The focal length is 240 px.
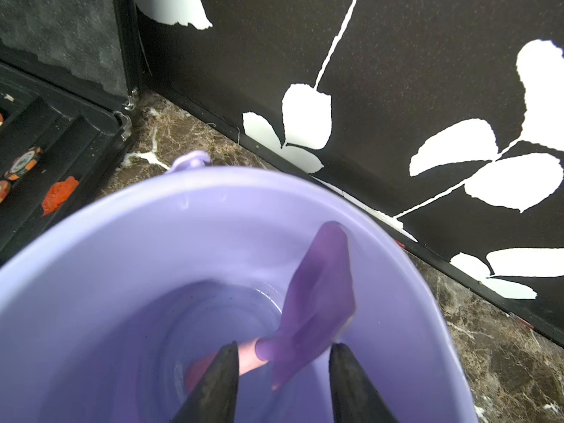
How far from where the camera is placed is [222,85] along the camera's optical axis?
0.323m

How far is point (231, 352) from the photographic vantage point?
84 millimetres

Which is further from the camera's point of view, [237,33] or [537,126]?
[237,33]

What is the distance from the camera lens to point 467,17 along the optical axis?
0.181 metres

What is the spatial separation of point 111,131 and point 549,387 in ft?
2.226

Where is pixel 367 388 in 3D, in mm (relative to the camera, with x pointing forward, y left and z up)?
(68, -25, -48)

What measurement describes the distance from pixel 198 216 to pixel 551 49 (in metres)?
0.270

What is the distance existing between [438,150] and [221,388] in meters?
0.299

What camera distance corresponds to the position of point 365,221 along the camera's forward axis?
133mm

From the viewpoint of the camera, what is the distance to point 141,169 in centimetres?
28.8

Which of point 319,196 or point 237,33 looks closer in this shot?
point 319,196

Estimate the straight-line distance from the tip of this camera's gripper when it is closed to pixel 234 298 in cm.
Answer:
18.0

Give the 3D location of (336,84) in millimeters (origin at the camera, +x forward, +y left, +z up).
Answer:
(262, -59, 129)

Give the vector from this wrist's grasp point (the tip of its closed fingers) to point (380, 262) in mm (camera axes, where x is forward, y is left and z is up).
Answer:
(43, -57, 25)

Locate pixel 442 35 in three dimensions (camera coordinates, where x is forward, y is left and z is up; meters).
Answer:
(0.195, -0.130, 0.132)

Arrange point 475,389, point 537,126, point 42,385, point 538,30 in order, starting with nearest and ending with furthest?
point 42,385 → point 538,30 → point 537,126 → point 475,389

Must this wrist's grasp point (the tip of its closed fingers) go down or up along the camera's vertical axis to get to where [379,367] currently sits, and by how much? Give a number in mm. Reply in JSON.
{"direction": "down", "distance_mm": 42}

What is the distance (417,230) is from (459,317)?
129 mm

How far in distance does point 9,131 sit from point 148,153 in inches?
4.87

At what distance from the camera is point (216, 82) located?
12.77 inches

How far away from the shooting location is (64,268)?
91mm

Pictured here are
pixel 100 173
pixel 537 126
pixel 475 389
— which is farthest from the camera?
pixel 475 389

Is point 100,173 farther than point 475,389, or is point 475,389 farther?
point 475,389

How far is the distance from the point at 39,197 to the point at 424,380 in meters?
0.353

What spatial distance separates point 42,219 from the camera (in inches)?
8.96

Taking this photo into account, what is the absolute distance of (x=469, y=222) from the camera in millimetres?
321

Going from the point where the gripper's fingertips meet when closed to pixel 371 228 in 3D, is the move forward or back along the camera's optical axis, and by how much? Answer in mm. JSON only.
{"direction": "forward", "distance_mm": 38}
